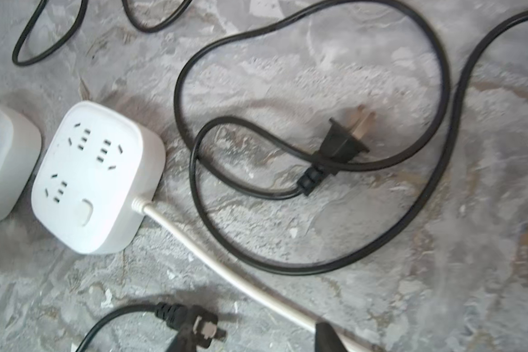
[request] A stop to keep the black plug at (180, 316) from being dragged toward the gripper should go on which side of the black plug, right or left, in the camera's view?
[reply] right
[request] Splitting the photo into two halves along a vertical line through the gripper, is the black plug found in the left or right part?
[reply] left
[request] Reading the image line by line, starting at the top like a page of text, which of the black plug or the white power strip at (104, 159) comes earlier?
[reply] the white power strip
